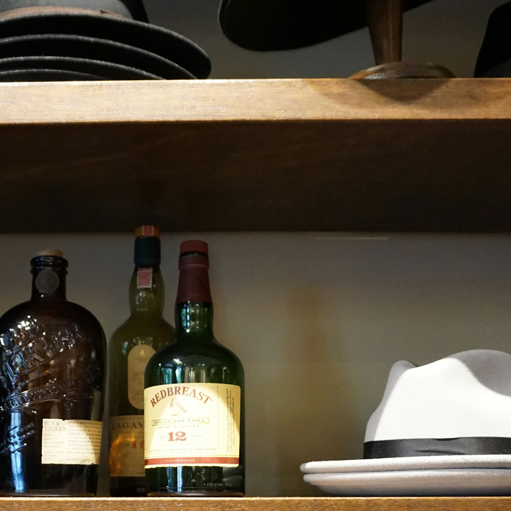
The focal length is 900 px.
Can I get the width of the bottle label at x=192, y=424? 0.088 m
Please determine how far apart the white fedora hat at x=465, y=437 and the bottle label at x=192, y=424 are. 0.260 m
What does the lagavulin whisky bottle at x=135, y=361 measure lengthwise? 0.306 m
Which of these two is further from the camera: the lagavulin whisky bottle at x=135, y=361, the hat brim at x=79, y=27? the lagavulin whisky bottle
